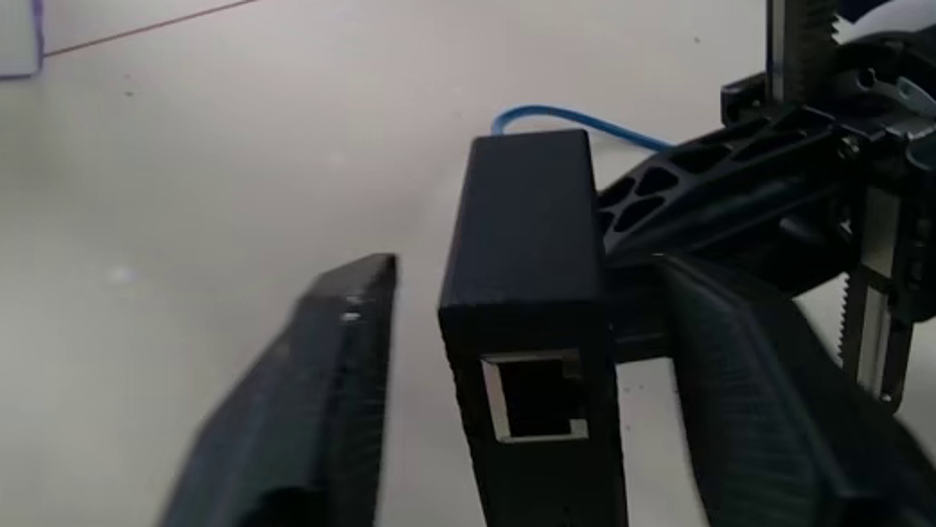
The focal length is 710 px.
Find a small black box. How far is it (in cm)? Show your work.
Location: (523, 321)
Endpoints: (455, 380), (612, 364)
Size in the image = √((612 − 455)² + (380 − 364)²) = 158 px
Real size ≈ 2.1 cm
Distance = focal length × real size / size in the image = 710 × 2.1 / 158 = 9.4 cm
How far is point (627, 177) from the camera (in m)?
0.146
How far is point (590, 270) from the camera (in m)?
0.094
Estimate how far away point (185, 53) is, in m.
0.284
